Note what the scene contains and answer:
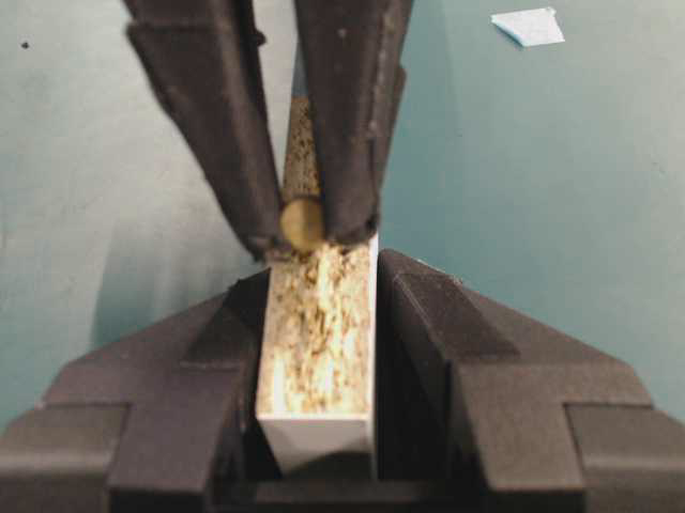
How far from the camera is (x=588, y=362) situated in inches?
3.13

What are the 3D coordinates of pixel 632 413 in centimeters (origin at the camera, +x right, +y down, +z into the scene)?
(3.2, 1.7, 7.2)

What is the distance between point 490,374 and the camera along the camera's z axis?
0.08 meters

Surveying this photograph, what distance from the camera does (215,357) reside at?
86mm

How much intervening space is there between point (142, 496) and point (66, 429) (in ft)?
0.04

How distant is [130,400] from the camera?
0.08 metres

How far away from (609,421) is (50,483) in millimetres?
57

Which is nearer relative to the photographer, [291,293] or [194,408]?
[194,408]

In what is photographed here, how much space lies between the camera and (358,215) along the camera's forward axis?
0.09 m

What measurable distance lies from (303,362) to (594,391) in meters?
0.04

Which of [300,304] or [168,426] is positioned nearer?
[168,426]

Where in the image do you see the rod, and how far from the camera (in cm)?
(302,222), 10.4 cm

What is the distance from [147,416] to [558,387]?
45 millimetres

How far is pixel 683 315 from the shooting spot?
166mm

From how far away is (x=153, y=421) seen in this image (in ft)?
0.24

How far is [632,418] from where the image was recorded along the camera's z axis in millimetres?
71

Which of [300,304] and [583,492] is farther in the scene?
[300,304]

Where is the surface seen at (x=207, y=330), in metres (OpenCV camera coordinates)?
(-0.017, 0.011, 0.096)
